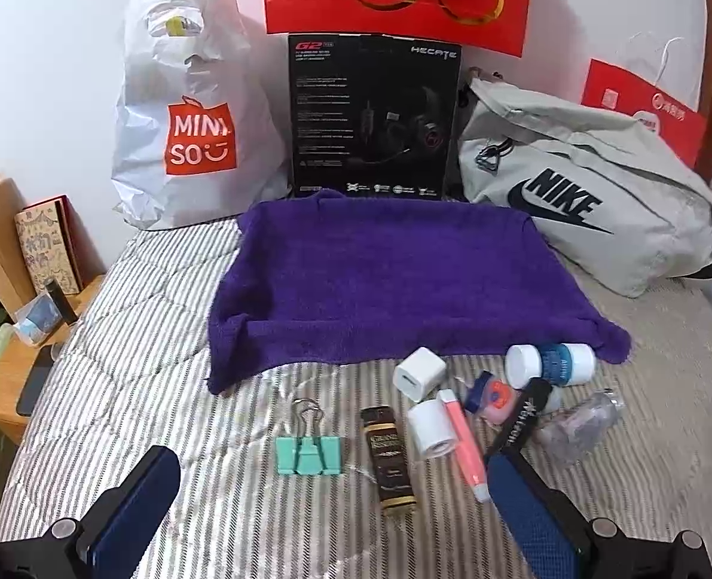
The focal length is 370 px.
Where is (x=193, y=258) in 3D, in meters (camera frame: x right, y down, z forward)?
(-0.186, -0.041, 0.397)

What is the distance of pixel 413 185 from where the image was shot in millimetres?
492

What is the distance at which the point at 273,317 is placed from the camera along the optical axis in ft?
1.04

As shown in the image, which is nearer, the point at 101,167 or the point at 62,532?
the point at 62,532

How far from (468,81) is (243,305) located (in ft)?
1.32

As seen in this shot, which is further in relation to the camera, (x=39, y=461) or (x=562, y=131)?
(x=562, y=131)

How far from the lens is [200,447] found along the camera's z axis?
22.4 cm

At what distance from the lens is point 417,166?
47.3cm

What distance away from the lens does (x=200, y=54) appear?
0.28m

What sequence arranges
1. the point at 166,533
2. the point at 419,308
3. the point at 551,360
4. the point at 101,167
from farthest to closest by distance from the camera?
the point at 101,167
the point at 419,308
the point at 551,360
the point at 166,533

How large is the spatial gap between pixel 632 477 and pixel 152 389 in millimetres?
401

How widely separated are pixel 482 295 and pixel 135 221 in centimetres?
43.5

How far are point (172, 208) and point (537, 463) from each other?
18.45 inches

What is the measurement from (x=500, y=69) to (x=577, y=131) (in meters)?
0.15

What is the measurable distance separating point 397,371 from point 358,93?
335 mm

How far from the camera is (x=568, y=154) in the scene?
38.5cm

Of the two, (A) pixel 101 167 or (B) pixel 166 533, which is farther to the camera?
(A) pixel 101 167

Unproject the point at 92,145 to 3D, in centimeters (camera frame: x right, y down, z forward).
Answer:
(-46.2, -28.2, 50.1)

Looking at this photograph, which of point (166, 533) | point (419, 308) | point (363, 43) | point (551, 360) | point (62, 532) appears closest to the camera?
point (62, 532)

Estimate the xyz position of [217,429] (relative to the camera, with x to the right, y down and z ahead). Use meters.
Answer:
(-0.099, 0.099, 0.237)

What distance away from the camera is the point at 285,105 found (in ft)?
1.44

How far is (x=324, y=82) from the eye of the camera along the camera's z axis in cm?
39.6

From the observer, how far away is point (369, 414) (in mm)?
243
